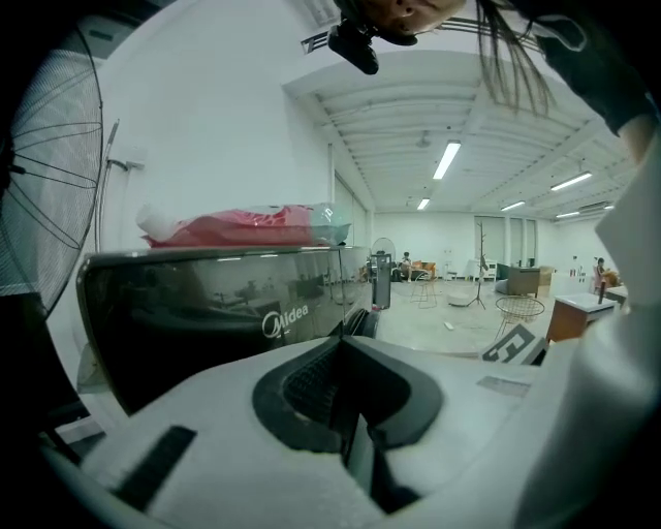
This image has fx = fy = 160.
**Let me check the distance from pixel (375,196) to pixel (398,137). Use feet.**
The distance is about 9.0 feet.

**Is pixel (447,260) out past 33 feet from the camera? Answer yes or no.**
no

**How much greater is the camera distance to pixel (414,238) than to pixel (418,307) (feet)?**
My estimate is 6.8 feet.

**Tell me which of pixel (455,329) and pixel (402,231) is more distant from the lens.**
Pixel (402,231) lies farther out.

